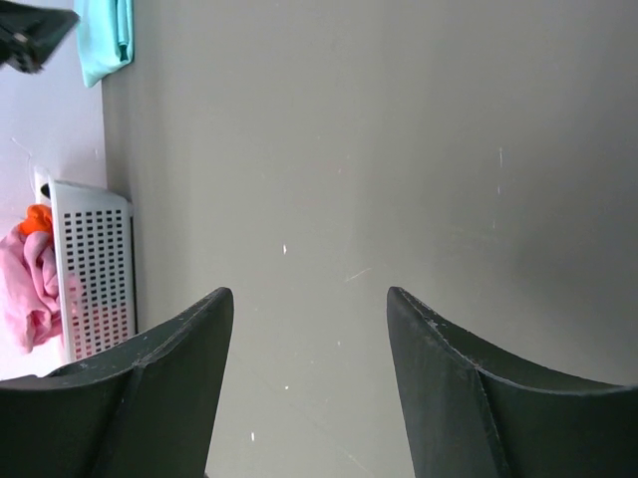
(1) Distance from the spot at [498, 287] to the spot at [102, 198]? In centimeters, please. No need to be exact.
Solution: The straight-line distance between the spot at [102, 198] and the spot at [498, 287] is 56 centimeters.
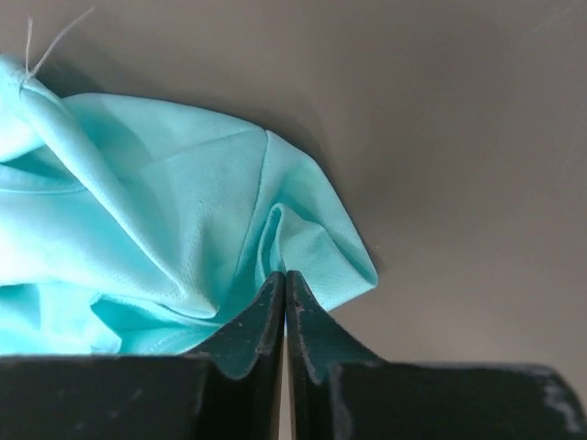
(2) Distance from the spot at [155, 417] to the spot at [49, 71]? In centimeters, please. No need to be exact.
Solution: The straight-line distance between the spot at [49, 71] and the spot at [155, 417] is 23 centimeters.
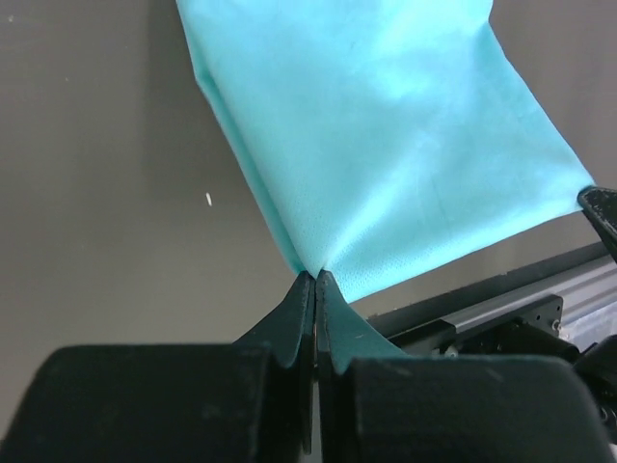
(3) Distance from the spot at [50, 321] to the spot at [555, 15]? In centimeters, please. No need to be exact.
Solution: The straight-line distance between the spot at [555, 15] and the spot at [50, 321] is 46 centimeters.
